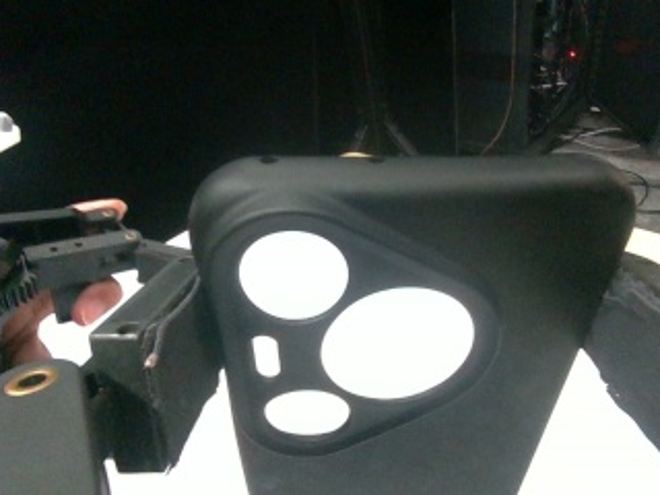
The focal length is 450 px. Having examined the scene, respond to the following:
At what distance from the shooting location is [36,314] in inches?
8.27

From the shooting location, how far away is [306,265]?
0.231 ft

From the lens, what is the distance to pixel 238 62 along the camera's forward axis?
1215 mm

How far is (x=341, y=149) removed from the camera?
162.2 cm

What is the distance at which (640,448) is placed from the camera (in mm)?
259

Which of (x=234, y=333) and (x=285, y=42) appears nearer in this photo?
(x=234, y=333)

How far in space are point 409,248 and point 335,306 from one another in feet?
0.052

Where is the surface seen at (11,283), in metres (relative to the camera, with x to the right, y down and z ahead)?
(-0.137, 0.016, 0.201)

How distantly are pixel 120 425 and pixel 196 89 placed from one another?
1.195 m

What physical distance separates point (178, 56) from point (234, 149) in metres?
0.286

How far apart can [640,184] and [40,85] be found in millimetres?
1746

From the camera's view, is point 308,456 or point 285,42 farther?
point 285,42

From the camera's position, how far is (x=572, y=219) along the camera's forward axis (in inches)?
2.78

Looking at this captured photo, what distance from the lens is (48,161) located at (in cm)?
94.2

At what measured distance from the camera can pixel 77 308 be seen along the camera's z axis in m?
0.210

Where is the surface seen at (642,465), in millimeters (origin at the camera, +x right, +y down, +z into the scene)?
(185, 129, 252)

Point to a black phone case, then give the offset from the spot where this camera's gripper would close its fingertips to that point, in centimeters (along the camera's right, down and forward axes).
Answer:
(409, 331), offset (-0.3, 0.6, -3.4)
